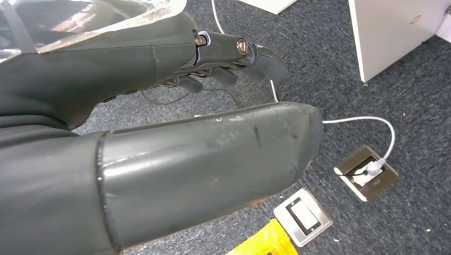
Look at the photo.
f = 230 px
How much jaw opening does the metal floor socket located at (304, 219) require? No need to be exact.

The physical width of the metal floor socket located at (304, 219) comes out to 12 cm.

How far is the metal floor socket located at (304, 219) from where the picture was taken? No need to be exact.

Seen from the camera, the metal floor socket located at (304, 219) lies at a depth of 63 cm.

